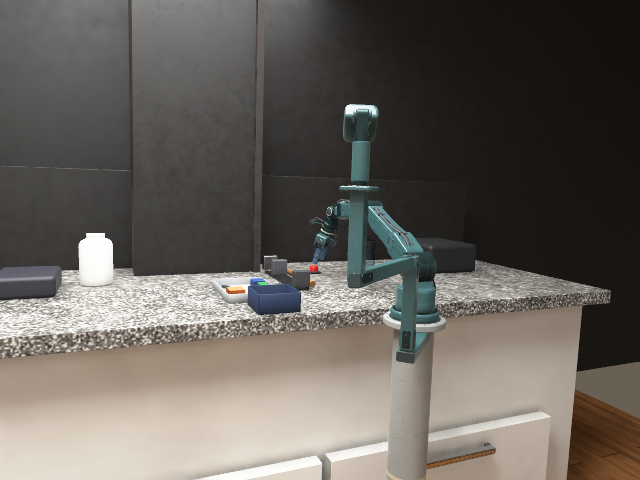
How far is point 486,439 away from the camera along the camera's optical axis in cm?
180.4

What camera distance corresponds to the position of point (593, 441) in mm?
2581

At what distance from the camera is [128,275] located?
193.6 centimetres

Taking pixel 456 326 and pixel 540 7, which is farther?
pixel 540 7

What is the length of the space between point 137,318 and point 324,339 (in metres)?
0.56

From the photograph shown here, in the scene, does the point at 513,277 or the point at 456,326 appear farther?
the point at 513,277

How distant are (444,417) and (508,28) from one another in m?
2.37

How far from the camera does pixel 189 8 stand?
6.189 feet

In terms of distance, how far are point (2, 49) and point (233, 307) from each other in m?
1.53

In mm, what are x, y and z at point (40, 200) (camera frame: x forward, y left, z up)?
(1934, 1092, 154)

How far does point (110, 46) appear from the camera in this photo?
2180mm

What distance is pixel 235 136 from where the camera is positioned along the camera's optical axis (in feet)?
6.59

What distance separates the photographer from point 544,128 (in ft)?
10.48

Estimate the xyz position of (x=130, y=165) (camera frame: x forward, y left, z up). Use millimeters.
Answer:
(2126, 814, 320)

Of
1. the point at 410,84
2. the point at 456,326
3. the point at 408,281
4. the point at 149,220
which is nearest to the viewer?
the point at 408,281

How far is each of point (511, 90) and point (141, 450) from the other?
9.236 feet

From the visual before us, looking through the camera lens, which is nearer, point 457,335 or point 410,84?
point 457,335

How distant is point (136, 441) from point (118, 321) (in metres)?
0.35

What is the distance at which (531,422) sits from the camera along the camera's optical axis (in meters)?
1.88

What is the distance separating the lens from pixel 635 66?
11.320 ft

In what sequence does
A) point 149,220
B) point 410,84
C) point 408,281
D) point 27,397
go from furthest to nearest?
point 410,84 → point 149,220 → point 27,397 → point 408,281

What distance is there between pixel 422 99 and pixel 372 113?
6.654ft

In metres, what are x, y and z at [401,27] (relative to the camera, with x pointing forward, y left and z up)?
(2.718, -0.448, 1.167)
